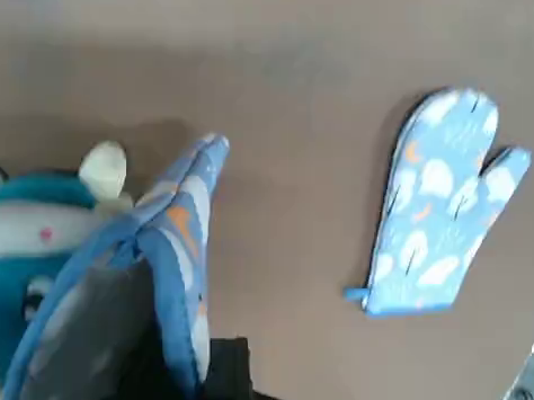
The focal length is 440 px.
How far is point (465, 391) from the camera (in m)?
0.668
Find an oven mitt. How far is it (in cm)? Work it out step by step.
Location: (444, 201)
Edge pixels: (372, 314), (492, 100)
Apparent size = sqrt((492 - 372)^2 + (314 - 100)^2) = 245 px
Physical size ≈ 26.0 cm
Depth = focal length * physical size / apparent size = 440 * 26.0 / 245 = 46.7 cm
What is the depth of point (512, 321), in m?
0.618
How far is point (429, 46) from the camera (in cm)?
39.7
